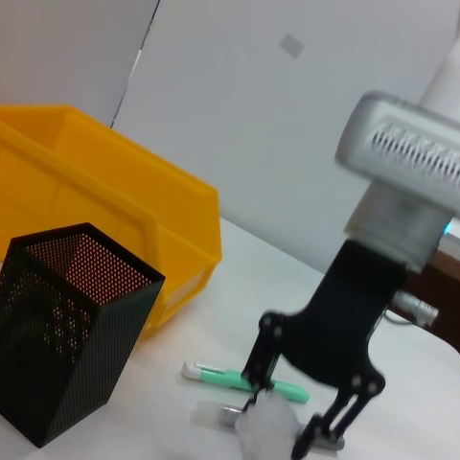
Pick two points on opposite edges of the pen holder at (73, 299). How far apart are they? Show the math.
Actual size ≈ 13.3 cm
Edge pixels: (10, 423), (101, 232)
Size in pixels = √((101 - 10)² + (423 - 232)²) = 212 px
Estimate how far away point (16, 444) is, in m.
0.36
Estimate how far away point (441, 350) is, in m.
0.78
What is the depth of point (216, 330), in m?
0.57
